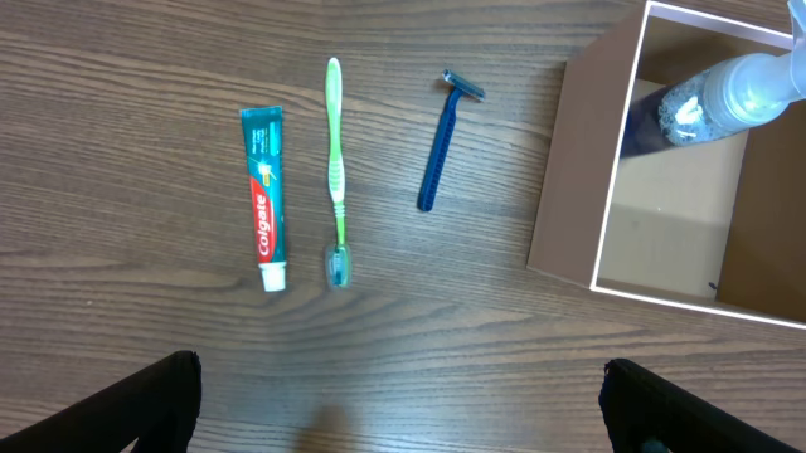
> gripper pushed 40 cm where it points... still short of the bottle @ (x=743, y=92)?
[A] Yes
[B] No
[B] No
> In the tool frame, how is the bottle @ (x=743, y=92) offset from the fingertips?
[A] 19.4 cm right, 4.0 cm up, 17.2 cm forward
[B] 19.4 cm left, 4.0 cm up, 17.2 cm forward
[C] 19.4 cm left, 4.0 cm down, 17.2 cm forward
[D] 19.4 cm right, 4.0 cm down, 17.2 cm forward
[A] 19.4 cm right, 4.0 cm up, 17.2 cm forward
